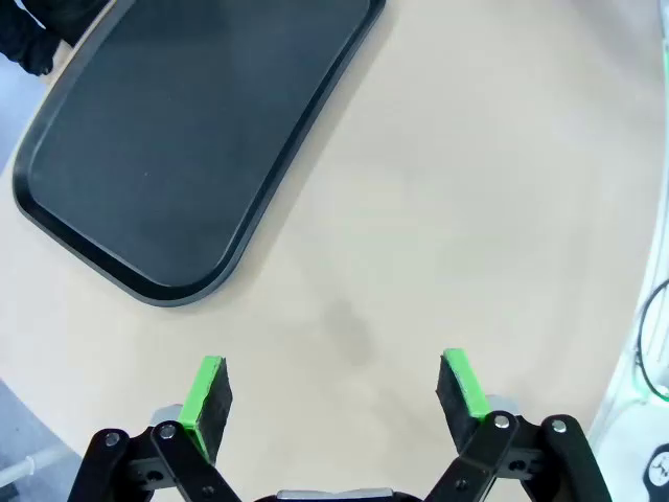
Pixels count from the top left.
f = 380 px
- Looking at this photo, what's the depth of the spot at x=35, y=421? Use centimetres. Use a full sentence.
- The camera sees the spot at x=35, y=421 at a depth of 109.2cm.
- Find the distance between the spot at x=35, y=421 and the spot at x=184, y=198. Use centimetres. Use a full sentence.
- Measured point to point, the spot at x=35, y=421 and the spot at x=184, y=198 are 155.6cm apart.
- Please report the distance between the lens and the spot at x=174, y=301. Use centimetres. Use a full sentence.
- The spot at x=174, y=301 is at a depth of 24.4cm.
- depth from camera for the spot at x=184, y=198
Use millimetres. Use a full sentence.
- The estimated depth of the spot at x=184, y=198 from the camera is 263mm.
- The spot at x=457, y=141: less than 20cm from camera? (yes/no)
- no
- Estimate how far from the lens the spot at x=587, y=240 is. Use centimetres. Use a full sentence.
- The camera is separated from the spot at x=587, y=240 by 25.3cm.
